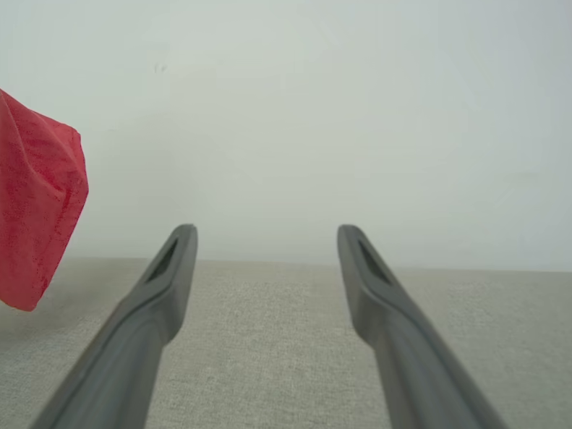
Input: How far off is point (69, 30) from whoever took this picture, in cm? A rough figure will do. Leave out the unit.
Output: 53
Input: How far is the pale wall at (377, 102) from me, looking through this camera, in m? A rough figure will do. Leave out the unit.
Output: 0.51
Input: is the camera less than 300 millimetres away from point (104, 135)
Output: No.
